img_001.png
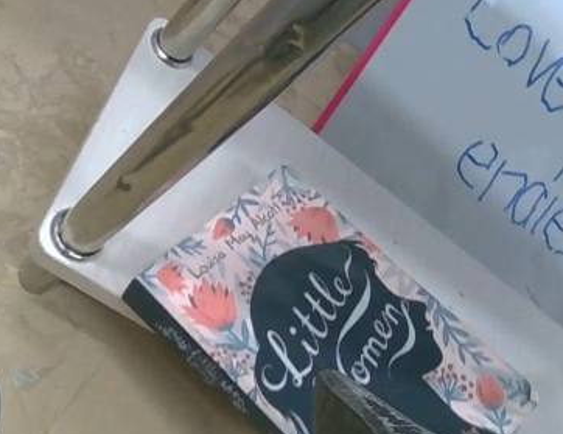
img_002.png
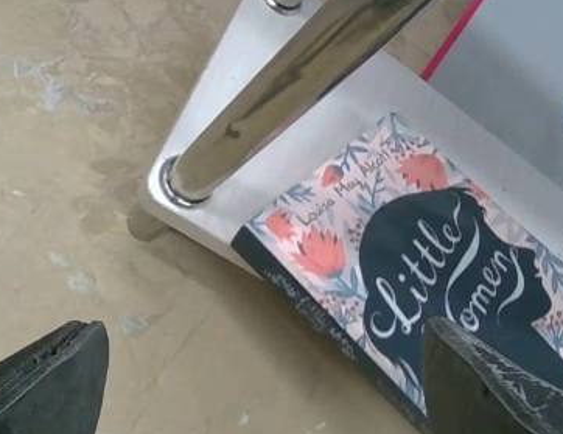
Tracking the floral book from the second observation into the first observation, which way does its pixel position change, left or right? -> left
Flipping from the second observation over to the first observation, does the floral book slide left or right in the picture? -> left
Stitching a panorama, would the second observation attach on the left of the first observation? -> yes
